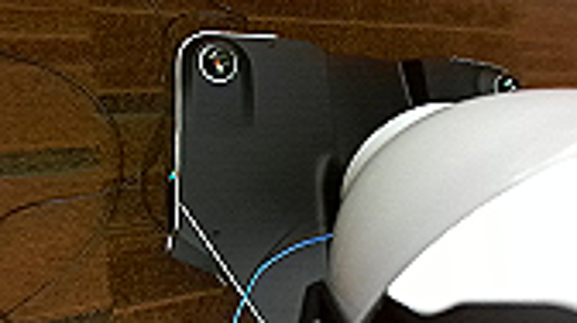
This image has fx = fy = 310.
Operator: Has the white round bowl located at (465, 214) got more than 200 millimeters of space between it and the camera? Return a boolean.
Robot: False
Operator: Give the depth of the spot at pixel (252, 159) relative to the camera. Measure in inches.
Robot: Around 16.7 inches.
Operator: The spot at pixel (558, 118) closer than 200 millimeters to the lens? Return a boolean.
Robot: True
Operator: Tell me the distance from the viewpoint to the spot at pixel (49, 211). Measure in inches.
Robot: Around 23.9 inches.
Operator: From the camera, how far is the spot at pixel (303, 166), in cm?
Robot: Around 44.2 centimeters.
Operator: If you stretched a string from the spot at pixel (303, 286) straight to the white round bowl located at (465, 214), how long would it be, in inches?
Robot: Around 13.5 inches.
